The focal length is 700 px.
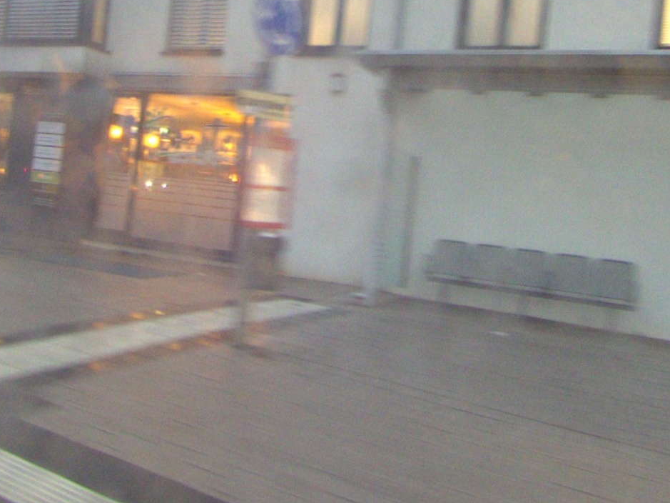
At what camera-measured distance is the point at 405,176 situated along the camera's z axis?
1026cm

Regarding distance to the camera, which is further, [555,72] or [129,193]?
[129,193]

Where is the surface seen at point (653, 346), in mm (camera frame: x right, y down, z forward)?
(3733, 1063, 8741)

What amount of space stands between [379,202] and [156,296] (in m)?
3.99

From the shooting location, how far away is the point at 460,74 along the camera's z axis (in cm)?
839

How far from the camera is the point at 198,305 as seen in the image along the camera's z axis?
7.52m

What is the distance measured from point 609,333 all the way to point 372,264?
3.25 metres

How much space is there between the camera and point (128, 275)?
9.35m

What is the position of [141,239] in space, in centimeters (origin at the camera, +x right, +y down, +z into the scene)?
(-338, -19, 1208)

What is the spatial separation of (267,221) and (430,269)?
4.79 meters

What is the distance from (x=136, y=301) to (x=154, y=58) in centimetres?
601

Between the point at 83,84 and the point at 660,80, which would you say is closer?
the point at 660,80

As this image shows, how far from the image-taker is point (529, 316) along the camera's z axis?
965cm

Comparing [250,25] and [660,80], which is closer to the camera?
[250,25]

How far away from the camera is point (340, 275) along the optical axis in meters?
10.6

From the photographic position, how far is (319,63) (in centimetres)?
1069

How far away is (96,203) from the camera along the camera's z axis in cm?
1257

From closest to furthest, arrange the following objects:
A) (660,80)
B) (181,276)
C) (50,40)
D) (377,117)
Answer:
1. (660,80)
2. (181,276)
3. (377,117)
4. (50,40)

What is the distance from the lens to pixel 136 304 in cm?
715

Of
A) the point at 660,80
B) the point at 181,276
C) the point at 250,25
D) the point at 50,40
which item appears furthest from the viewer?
the point at 50,40

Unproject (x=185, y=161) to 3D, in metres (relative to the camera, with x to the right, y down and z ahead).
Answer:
(-2.55, -1.48, 11.80)

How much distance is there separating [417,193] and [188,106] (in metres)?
4.33

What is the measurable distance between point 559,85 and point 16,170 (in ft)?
32.8
